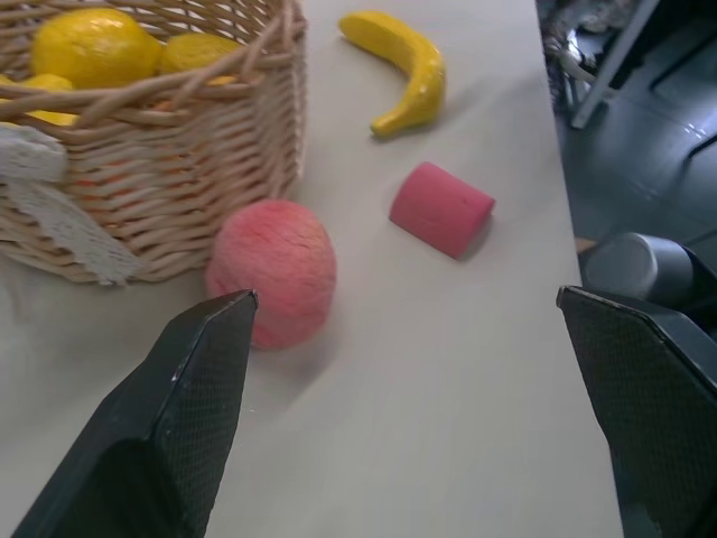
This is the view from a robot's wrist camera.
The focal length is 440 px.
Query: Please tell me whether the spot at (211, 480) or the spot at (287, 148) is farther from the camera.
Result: spot at (287, 148)
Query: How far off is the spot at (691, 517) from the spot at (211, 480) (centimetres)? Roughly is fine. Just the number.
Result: 7
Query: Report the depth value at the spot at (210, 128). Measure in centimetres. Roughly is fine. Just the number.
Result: 18
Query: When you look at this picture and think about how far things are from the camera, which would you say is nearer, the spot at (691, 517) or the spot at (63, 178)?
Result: spot at (691, 517)
